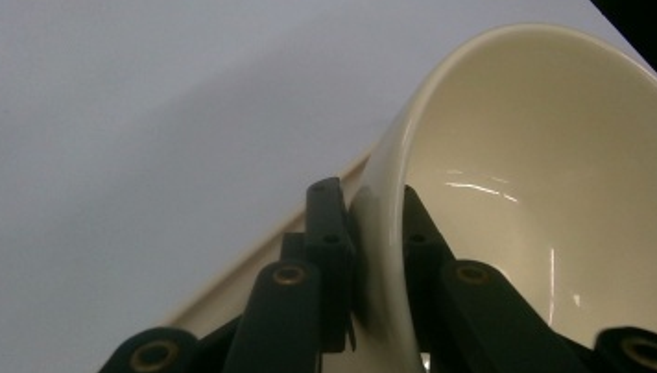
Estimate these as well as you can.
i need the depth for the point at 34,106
12.4 cm
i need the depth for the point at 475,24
23.3 cm
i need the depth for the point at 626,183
11.2 cm
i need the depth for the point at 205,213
13.5 cm
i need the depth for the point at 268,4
17.6 cm
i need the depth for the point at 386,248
7.3 cm
